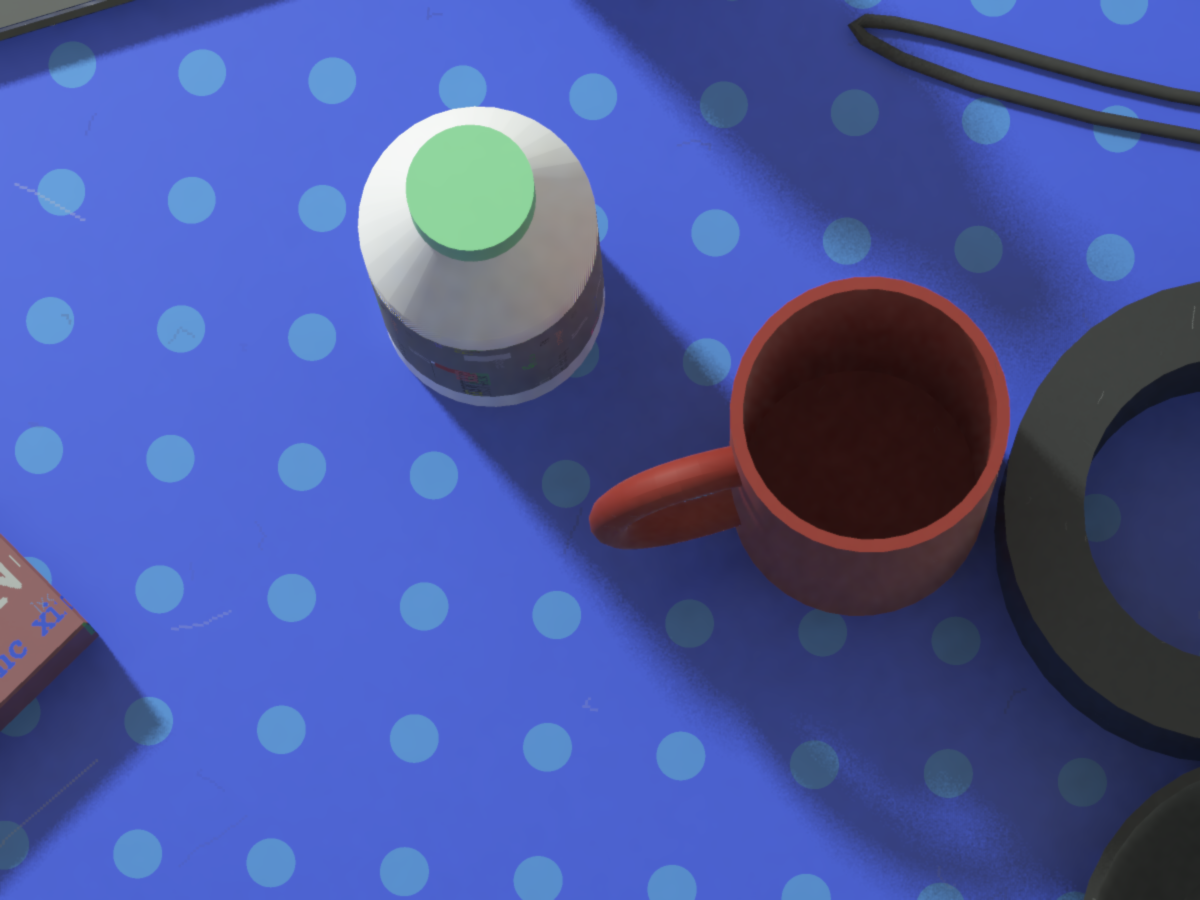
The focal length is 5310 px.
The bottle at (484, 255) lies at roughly 1.24 meters from the camera.
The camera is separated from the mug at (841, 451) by 1.35 meters.
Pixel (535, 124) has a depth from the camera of 1.28 meters.
